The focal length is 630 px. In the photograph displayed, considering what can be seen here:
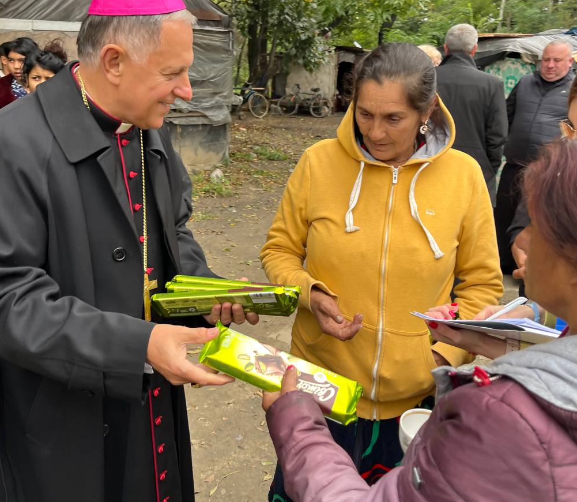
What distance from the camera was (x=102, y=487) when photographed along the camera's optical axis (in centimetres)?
197

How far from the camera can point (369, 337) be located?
2243 mm

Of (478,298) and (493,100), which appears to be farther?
(493,100)

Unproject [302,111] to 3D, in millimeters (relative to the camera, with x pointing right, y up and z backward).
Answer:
(509, 5118, -22988)

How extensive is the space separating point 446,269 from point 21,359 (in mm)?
1404

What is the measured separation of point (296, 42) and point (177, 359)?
15538mm

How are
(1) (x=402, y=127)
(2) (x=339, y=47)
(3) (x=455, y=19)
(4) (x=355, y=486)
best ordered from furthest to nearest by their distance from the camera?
(3) (x=455, y=19) → (2) (x=339, y=47) → (1) (x=402, y=127) → (4) (x=355, y=486)

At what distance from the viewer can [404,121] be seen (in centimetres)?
220

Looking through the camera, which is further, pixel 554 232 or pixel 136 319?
pixel 136 319

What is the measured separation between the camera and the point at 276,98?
899 inches

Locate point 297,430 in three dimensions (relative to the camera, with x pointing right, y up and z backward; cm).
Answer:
(2, -42, -148)

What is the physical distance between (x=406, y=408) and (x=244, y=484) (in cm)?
166

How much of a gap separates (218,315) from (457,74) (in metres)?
4.60

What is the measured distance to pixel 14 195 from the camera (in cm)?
170

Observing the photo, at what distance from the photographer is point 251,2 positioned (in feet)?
46.3

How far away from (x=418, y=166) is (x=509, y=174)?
4.38 m

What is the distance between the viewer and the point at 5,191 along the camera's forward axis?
1.70m

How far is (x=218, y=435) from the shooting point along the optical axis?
13.4 feet

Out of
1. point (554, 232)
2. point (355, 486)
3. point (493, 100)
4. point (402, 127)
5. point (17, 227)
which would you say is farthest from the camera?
point (493, 100)

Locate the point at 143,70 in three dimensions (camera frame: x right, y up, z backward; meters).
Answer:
(-0.42, 0.52, -1.83)

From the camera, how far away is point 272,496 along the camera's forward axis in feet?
8.14

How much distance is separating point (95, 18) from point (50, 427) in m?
1.20
